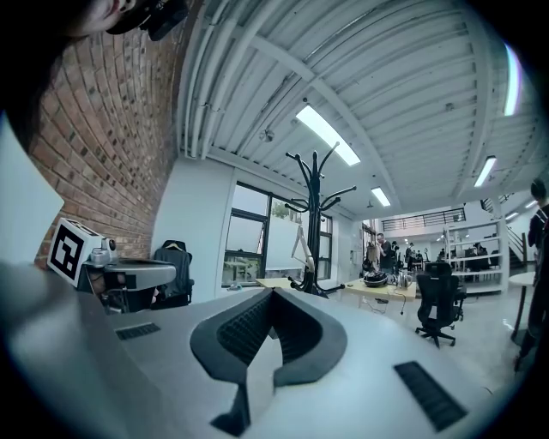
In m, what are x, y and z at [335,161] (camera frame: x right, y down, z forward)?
(1.137, -1.086, 2.183)

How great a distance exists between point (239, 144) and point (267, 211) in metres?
1.55

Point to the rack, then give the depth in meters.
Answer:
(316, 222), 0.538 meters

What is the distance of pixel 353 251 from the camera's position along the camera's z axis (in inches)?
146.83

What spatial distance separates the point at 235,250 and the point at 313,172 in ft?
7.83

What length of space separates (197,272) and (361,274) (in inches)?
208.90

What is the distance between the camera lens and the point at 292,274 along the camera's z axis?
3.41 m

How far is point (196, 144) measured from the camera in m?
1.53

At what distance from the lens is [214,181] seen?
2135mm

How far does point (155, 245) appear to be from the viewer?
1527 millimetres

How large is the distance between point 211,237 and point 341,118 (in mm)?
2643

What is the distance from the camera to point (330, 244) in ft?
14.12

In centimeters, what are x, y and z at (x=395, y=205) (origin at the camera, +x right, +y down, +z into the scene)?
(365.4, -42.9, 307.6)

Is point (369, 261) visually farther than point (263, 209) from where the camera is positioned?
Yes

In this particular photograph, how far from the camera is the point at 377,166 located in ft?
6.77

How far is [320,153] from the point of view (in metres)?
2.05

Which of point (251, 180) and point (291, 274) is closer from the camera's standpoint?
point (251, 180)

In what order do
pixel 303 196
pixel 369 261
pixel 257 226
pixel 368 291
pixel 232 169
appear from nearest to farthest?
pixel 368 291 → pixel 232 169 → pixel 257 226 → pixel 303 196 → pixel 369 261
